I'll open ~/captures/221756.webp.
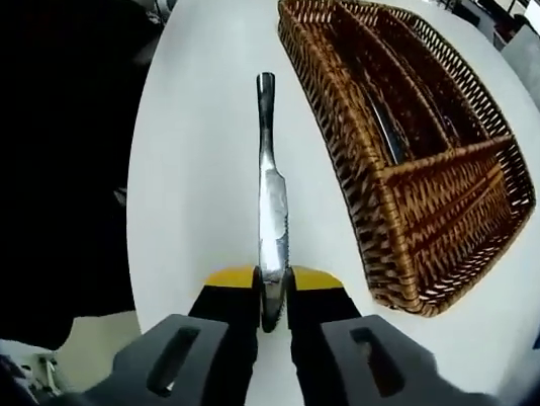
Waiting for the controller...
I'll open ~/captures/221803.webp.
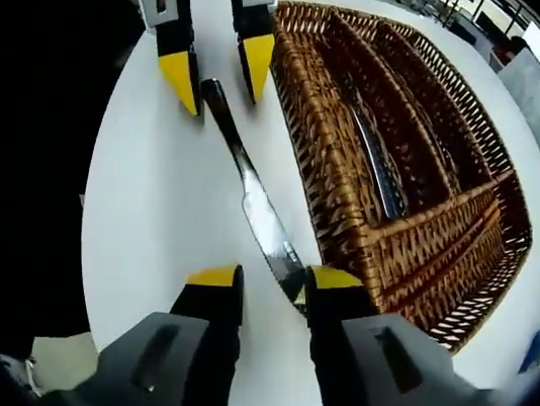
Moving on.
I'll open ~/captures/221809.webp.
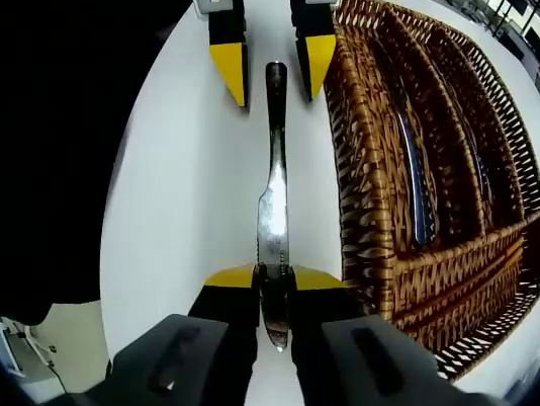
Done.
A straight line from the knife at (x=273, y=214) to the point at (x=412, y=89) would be 6.6 inches long.
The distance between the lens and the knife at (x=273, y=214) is 5.0 inches.
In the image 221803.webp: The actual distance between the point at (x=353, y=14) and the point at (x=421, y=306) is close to 12.9 inches.
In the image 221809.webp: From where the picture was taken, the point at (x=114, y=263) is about 5.0 inches away.
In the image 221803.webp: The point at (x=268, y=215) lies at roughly 5.5 inches from the camera.
